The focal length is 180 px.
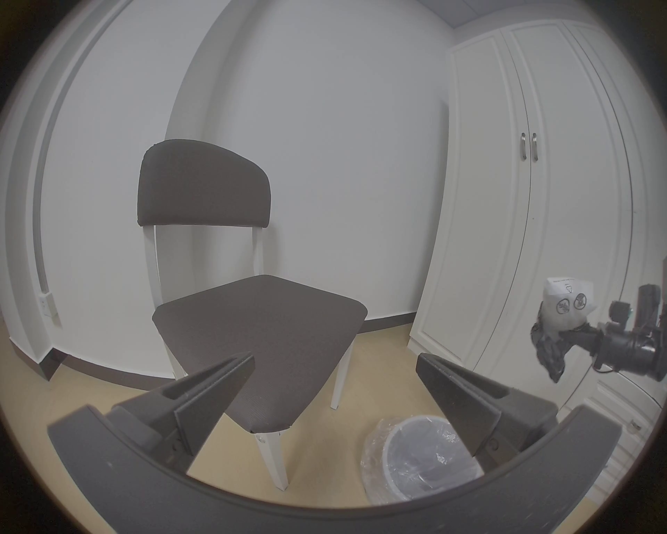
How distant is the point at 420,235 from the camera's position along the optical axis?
102.5cm

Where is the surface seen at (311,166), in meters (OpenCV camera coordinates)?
(-0.094, -0.428, 0.688)

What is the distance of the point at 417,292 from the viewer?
1166 millimetres

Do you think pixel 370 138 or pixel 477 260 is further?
pixel 370 138

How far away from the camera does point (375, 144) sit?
757 mm

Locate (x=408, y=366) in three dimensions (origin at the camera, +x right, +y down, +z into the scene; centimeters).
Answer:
(38.5, 50.6, 81.0)

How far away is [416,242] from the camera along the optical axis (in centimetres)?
102.7

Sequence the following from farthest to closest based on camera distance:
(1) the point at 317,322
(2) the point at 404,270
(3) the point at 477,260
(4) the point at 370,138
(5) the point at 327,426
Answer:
(2) the point at 404,270, (4) the point at 370,138, (3) the point at 477,260, (5) the point at 327,426, (1) the point at 317,322

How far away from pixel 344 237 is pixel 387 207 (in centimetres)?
29.2

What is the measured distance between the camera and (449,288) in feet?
2.40

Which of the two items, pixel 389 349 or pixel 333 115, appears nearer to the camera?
pixel 333 115

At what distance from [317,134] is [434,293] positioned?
0.90 m

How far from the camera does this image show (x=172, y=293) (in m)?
0.43

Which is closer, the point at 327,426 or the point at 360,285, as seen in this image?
the point at 327,426

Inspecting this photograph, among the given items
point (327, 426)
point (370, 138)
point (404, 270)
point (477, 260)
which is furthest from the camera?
point (404, 270)

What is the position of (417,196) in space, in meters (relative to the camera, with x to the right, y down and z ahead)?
(0.487, -0.415, 0.935)

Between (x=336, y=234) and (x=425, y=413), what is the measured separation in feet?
2.82

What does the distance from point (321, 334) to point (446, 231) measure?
2.493ft

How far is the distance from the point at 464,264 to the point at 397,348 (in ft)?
1.95

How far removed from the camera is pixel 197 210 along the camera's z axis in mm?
340

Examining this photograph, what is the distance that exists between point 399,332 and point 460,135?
1.19 metres

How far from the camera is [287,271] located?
0.79 m

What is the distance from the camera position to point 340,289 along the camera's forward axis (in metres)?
0.92
